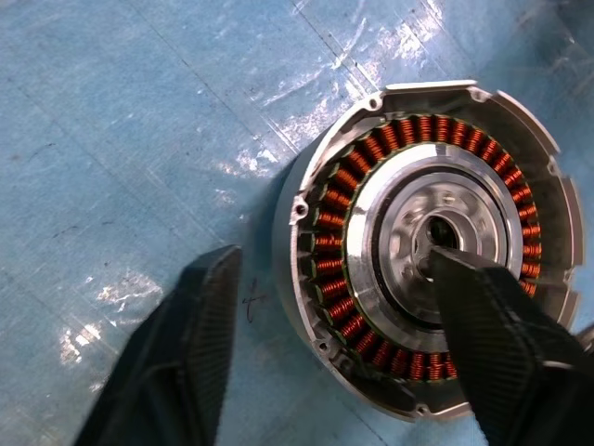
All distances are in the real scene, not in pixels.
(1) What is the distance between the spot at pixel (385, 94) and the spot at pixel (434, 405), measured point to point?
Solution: Approximately 8.9 centimetres.
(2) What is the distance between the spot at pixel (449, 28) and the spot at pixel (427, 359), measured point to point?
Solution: Approximately 12.4 centimetres.
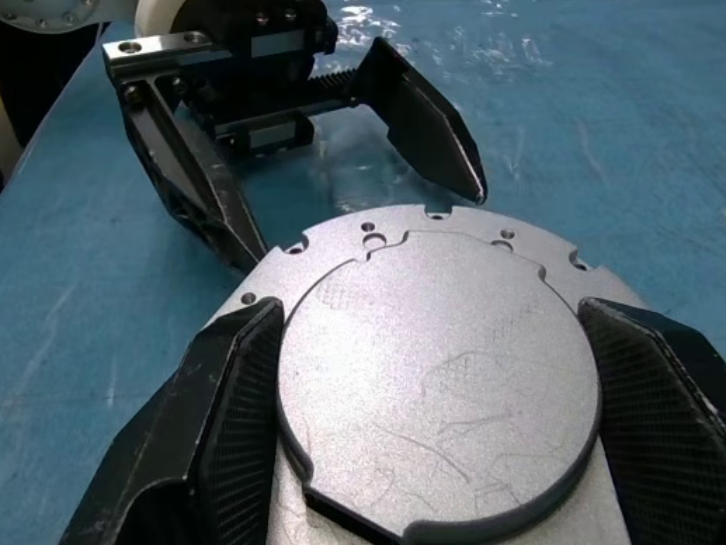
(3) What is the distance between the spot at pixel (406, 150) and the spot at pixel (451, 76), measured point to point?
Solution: Approximately 8.7 centimetres.
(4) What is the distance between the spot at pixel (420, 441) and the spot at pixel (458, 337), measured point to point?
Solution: Approximately 2.0 centimetres.
